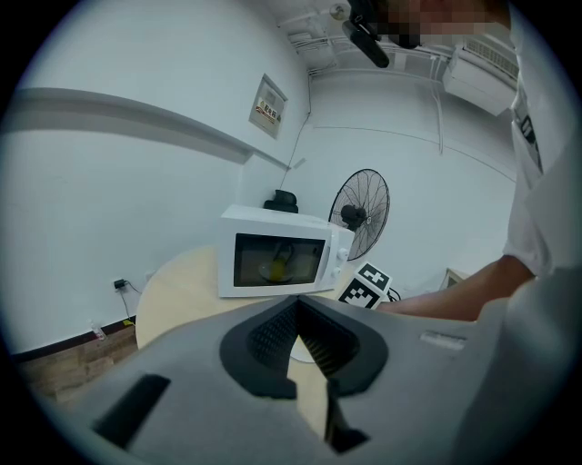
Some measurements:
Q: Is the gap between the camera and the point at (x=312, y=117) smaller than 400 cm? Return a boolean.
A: true
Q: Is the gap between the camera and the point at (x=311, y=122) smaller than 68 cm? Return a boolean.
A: false
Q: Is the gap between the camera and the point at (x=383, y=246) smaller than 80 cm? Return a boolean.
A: false
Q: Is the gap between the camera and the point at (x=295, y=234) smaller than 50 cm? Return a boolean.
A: true
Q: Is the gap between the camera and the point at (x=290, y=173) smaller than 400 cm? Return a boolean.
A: true
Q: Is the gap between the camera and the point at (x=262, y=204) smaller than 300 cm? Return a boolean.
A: true
